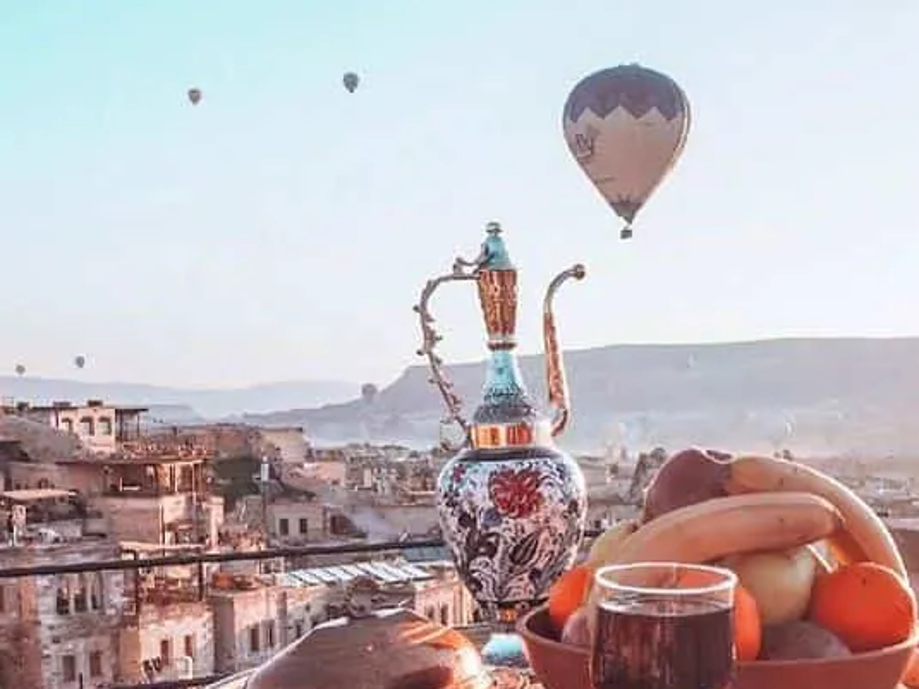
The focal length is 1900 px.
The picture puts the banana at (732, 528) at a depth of 1.22 m.
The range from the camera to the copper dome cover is 1.26 m.
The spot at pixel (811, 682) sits 1.16 m from the camera.
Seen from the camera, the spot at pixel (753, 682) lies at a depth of 1.15 m.
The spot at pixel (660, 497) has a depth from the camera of 1.30 m.
